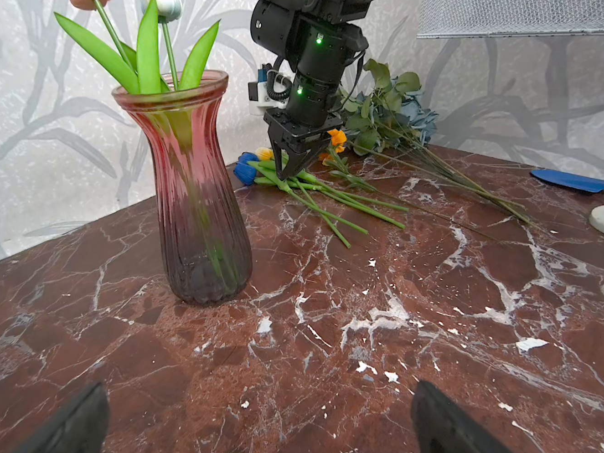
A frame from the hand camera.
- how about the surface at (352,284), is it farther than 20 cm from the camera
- Yes.
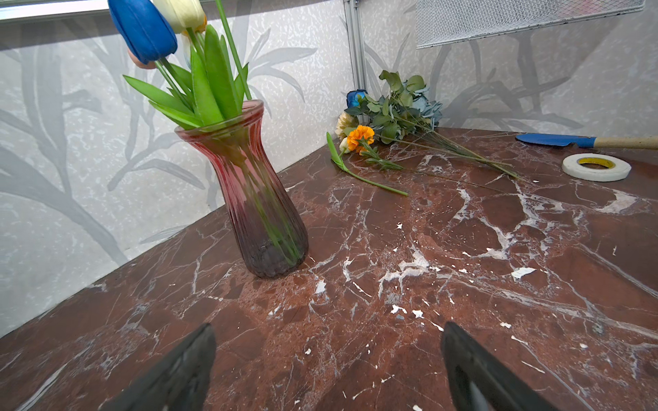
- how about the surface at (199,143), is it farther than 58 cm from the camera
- No.
